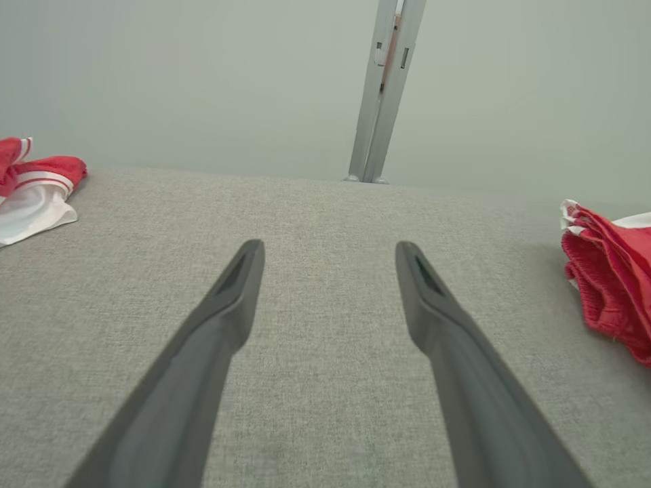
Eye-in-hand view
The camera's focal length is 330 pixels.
depth to the spot at column 406, row 401 ... 188 mm
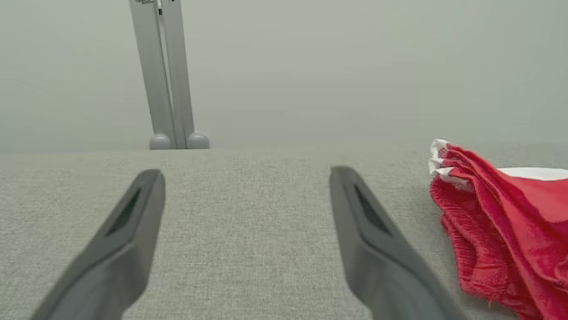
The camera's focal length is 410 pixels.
depth to the spot at column 107, row 306 ... 72 mm
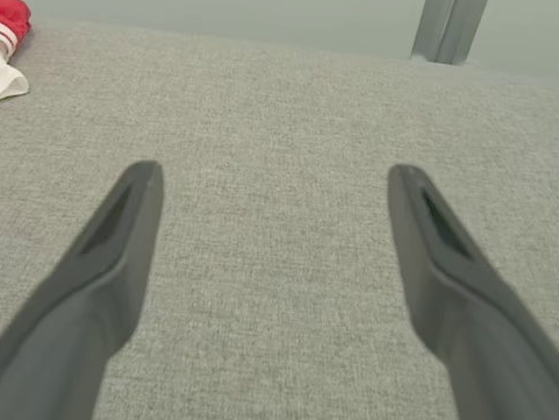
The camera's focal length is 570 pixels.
depth to the spot at column 379, row 400 ... 203 mm
